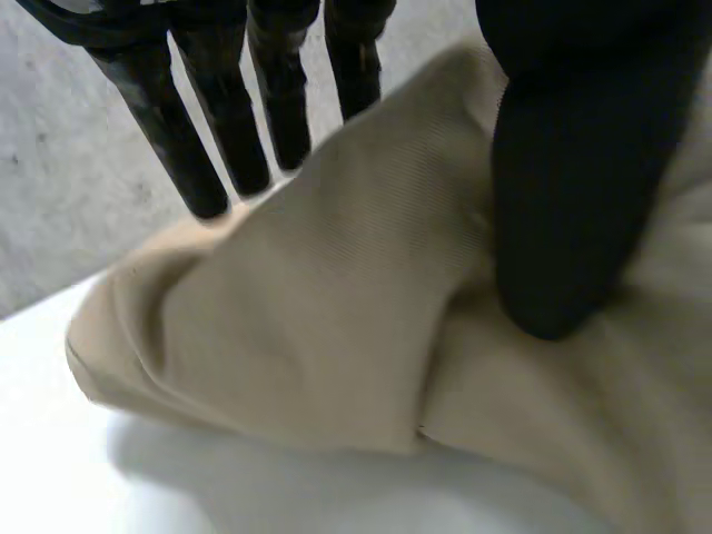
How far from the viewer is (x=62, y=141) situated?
0.52 metres

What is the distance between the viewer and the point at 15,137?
48.2 centimetres

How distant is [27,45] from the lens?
0.49 meters

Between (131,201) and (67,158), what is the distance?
0.285ft

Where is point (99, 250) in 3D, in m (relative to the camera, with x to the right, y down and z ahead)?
(-0.327, -0.025, 0.551)

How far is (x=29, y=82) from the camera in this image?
0.49 m

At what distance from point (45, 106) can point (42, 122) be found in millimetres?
20

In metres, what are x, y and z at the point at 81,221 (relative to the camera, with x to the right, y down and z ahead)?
(-0.340, -0.060, 0.535)

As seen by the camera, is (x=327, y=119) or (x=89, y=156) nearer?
(x=89, y=156)

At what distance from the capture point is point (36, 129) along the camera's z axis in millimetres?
495

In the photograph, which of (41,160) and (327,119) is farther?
(327,119)

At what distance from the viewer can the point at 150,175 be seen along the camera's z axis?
1.948ft

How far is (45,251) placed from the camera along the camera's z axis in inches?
19.95

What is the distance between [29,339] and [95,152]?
248 millimetres

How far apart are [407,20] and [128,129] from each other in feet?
2.40

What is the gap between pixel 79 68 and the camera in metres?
0.53
